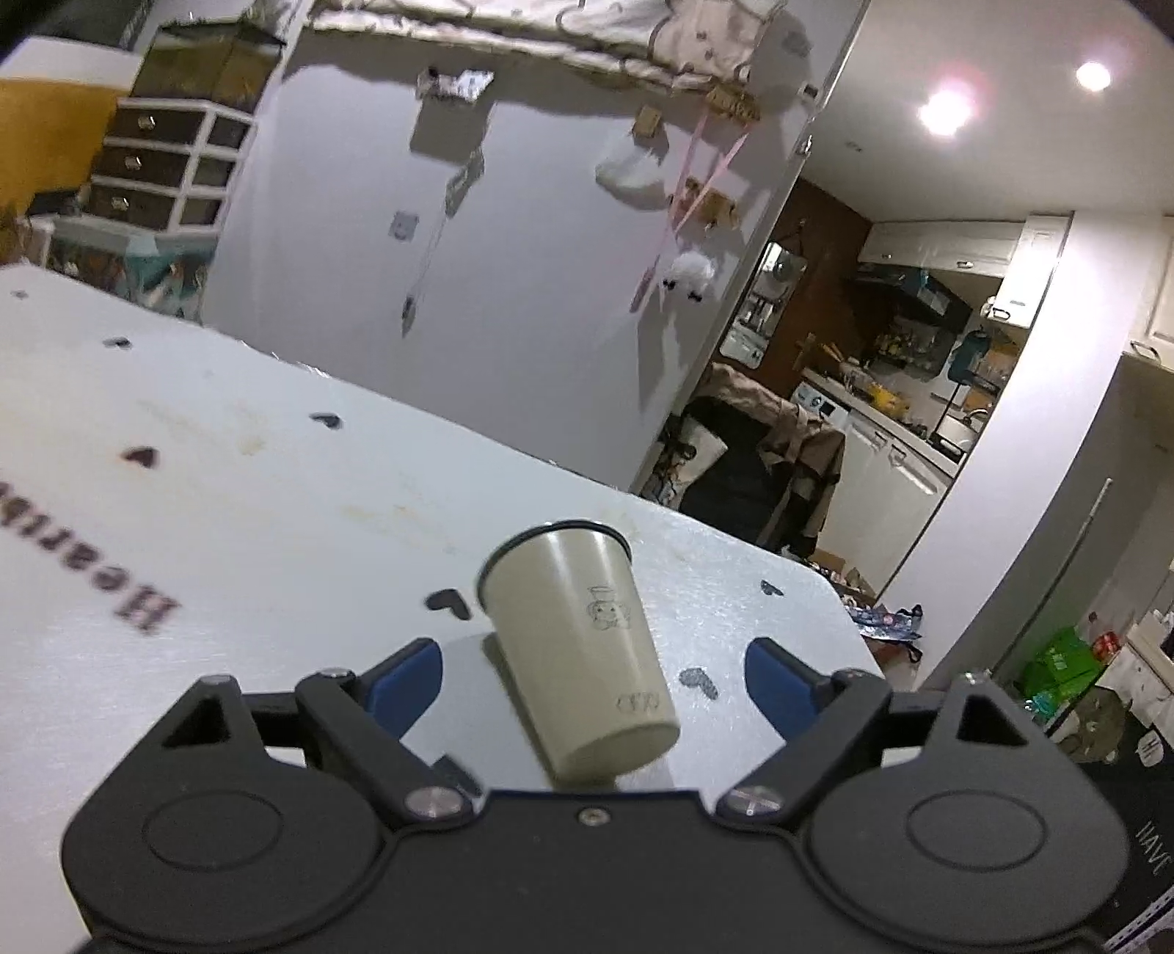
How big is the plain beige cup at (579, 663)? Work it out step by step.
Physical span ≈ 12.1 cm
Opposite edges: (541, 526), (611, 777)
Apparent span = √((611 − 541)² + (777 − 526)²) = 261 px
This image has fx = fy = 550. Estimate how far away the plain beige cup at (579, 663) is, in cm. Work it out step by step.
Depth = focal length × physical span / apparent span = 550 × 12.1 / 261 = 25.5 cm
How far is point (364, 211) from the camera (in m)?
0.948
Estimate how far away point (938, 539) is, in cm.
156.6
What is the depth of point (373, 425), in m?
0.446
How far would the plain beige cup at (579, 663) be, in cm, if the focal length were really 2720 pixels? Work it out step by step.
Depth = focal length × physical span / apparent span = 2720 × 12.1 / 261 = 126.1 cm
